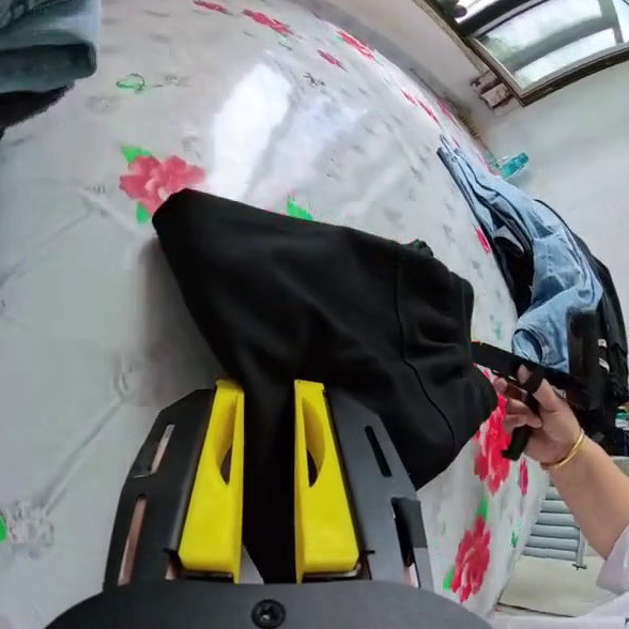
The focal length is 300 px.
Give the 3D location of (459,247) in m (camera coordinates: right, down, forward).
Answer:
(0.321, -0.157, 0.641)

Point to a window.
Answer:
[539,9]

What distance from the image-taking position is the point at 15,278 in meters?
0.15

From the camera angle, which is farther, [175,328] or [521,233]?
[521,233]

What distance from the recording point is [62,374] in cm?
15.1

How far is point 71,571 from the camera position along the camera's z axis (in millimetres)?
100

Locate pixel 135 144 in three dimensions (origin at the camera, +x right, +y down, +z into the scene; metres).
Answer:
(-0.168, -0.180, 0.249)

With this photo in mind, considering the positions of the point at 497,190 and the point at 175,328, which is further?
the point at 497,190

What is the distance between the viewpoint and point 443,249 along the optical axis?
57.2 centimetres

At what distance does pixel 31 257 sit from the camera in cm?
16.0

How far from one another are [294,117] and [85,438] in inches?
19.77

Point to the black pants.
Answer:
(315, 308)

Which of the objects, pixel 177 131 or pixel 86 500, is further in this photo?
pixel 177 131

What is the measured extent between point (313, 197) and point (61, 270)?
0.960 feet

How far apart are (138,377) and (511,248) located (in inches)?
38.96

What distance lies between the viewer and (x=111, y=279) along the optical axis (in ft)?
0.64

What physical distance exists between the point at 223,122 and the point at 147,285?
0.830ft

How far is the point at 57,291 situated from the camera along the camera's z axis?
0.17m

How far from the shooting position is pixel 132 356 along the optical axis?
0.607ft
